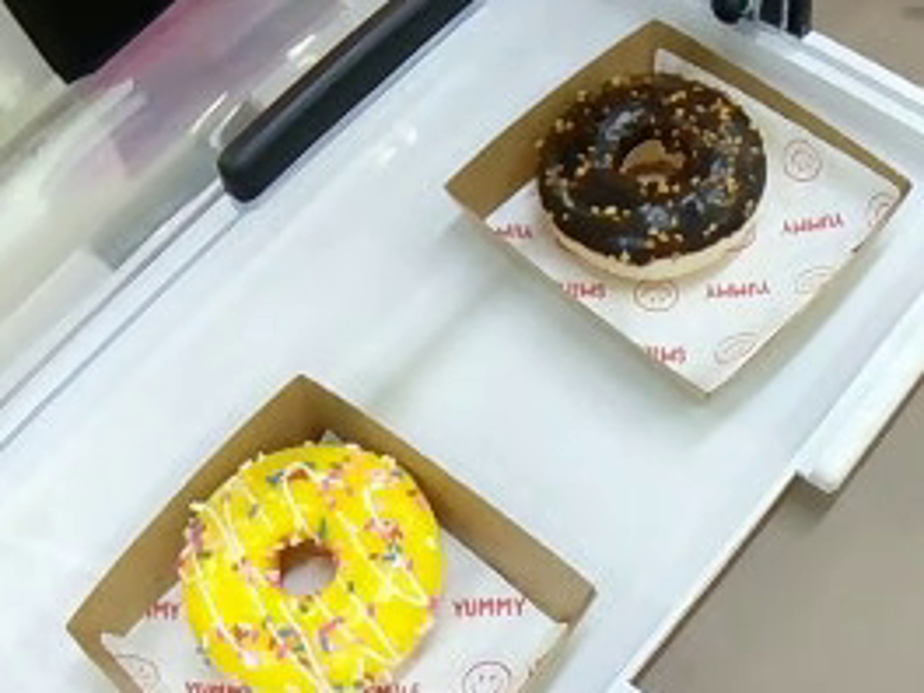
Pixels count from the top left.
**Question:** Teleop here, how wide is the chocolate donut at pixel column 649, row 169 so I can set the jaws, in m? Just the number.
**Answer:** 0.090

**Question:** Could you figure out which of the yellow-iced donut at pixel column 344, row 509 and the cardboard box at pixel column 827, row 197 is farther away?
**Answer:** cardboard box

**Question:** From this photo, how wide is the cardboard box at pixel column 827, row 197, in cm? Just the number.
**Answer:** 14.0

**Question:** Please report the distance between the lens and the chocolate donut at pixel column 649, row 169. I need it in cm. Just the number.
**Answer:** 50.5

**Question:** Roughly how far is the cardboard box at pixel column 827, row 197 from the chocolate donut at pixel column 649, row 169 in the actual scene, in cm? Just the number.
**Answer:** 7.7

